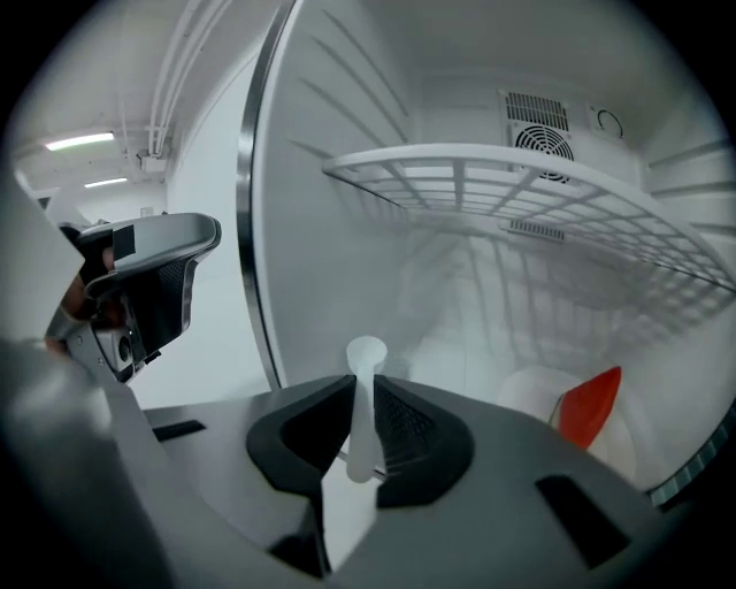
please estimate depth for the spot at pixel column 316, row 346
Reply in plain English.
The scene depth at the spot at pixel column 316, row 346 is 0.113 m.

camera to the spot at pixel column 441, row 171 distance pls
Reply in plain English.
The picture puts the spot at pixel column 441, row 171 at a depth of 0.097 m.

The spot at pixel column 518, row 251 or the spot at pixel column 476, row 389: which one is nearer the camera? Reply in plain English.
Comparing how far the spot at pixel column 518, row 251 and the spot at pixel column 476, row 389 are from the camera, the nearer is the spot at pixel column 476, row 389.

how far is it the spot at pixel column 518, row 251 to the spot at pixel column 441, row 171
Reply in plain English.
The distance of the spot at pixel column 518, row 251 from the spot at pixel column 441, row 171 is about 0.164 m.

